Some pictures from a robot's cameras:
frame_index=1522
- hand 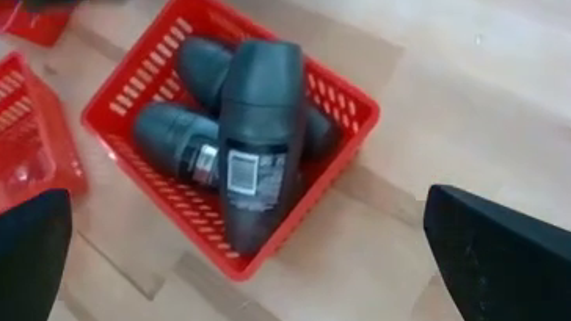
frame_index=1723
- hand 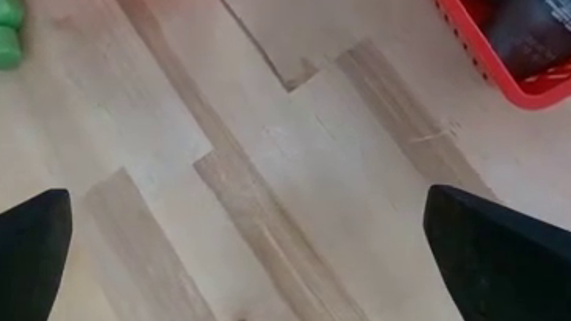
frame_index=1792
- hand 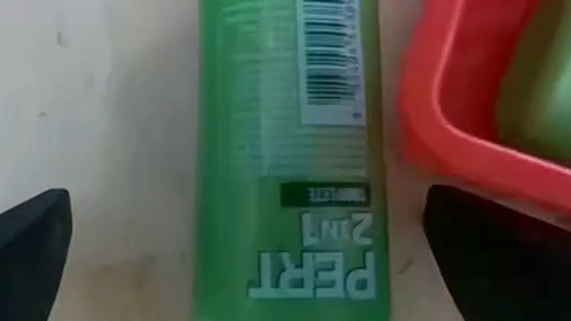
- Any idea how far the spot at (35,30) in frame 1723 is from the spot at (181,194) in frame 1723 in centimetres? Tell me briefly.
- About 12.4 cm apart.
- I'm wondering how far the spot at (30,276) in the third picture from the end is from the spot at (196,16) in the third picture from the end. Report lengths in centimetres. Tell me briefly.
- ~26.2 cm
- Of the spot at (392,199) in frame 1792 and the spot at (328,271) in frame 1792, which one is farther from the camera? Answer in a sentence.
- My answer is the spot at (392,199) in frame 1792.
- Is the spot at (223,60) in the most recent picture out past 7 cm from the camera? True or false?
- True
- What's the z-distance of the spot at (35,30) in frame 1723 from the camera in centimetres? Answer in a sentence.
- Its depth is about 25.9 cm.
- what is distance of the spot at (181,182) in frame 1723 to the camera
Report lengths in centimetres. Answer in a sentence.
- I'd estimate 24.3 cm.
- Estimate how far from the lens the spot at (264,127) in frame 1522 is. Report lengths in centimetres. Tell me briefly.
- Somewhere near 25.4 cm.
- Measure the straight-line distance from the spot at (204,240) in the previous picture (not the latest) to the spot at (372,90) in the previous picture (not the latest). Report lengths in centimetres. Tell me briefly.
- 10.3 cm or so.
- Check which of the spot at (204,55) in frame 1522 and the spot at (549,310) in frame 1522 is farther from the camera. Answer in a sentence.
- It's the spot at (204,55) in frame 1522.
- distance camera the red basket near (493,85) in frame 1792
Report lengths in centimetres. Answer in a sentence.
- I'd say 11.8 cm.
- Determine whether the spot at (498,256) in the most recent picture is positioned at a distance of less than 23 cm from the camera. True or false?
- True
